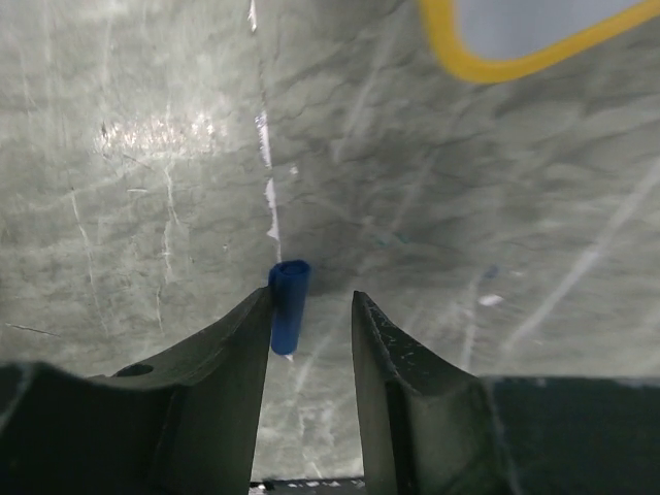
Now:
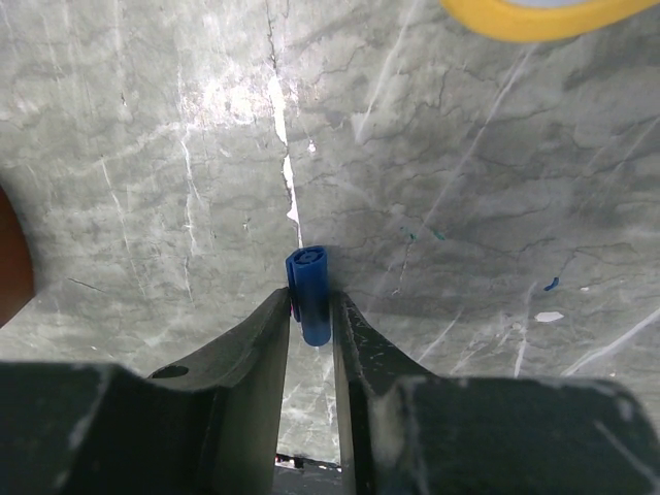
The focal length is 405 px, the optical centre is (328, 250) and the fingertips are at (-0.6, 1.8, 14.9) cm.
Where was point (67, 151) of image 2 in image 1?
[30, 185]
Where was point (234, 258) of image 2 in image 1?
[211, 280]
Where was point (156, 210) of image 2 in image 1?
[130, 240]
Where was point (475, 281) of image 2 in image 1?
[432, 276]
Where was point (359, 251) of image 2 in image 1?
[334, 260]
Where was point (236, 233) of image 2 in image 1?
[215, 256]
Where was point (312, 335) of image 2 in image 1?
[285, 344]
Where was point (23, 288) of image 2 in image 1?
out of view
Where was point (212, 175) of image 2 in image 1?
[195, 201]
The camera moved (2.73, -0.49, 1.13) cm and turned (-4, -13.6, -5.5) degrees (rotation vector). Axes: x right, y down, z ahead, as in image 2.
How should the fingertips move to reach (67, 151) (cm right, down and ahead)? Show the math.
Same point in image 1: (30, 185)
Lens distortion: small
Corrected for the turn = (30, 185) rotated by (4, 13.6, 5.5) degrees = (163, 145)
Parallax in x = 163 - 67 = 96 px
Pixels from centre = 163 - 328 = -165 px
Depth = (focal length * move right - pixels from centre * move ahead) / parallax = (405 * 2.73 - (-165) * 1.13) / 96 = (1105.65 - (-186.45)) / 96 = 1292.1 / 96 = 13.5 cm
Right of the camera = (x - centre x) * depth / focal length = (67 - 328) * 13.5 / 405 = -8.7 cm
Down from the camera = (y - centre y) * depth / focal length = (151 - 250) * 13.5 / 405 = -3.3 cm
From the fingertips = (right, down, depth) - fingertips = (-8.7, -3.3, 13.5) - (-0.6, 1.8, 14.9) = (-8.1, -5.1, -1.4) cm
Would closing now pinch that exact spot? no
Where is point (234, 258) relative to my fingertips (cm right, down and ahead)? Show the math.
Same point in image 1: (211, 280)
Lens distortion: small
Corrected for the turn = (211, 280) rotated by (4, 13.6, 5.5) degrees = (309, 245)
Parallax in x = 309 - 234 = 75 px
Pixels from centre = 309 - 328 = -19 px
Depth = (focal length * move right - pixels from centre * move ahead) / parallax = (405 * 2.73 - (-19) * 1.13) / 75 = (1105.65 - (-21.47)) / 75 = 1127.12 / 75 = 15.0 cm
Right of the camera = (x - centre x) * depth / focal length = (234 - 328) * 15.0 / 405 = -3.5 cm
Down from the camera = (y - centre y) * depth / focal length = (258 - 250) * 15.0 / 405 = 0.3 cm
From the fingertips = (right, down, depth) - fingertips = (-3.5, 0.3, 15.0) - (-0.6, 1.8, 14.9) = (-2.9, -1.5, 0.1) cm
Would closing now pinch that exact spot? maybe
